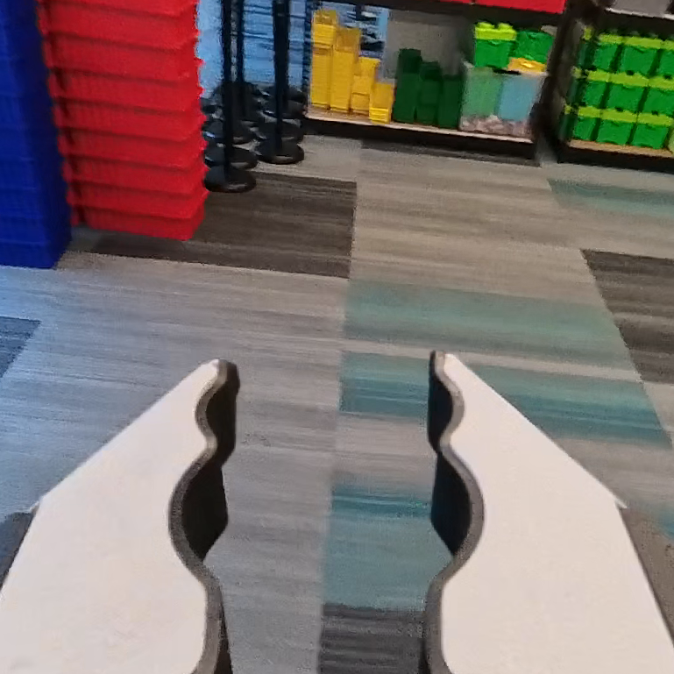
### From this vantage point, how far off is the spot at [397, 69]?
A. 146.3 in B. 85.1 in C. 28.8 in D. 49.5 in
A. 146.3 in

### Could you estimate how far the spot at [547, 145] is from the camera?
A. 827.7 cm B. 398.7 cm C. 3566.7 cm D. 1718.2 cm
B. 398.7 cm

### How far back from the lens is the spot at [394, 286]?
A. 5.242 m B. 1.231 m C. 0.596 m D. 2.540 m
D. 2.540 m

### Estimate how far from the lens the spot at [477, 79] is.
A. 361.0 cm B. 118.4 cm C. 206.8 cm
A. 361.0 cm

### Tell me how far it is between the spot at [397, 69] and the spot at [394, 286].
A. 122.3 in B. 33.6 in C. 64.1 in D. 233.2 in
C. 64.1 in

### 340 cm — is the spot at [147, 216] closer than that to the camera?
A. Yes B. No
A. Yes

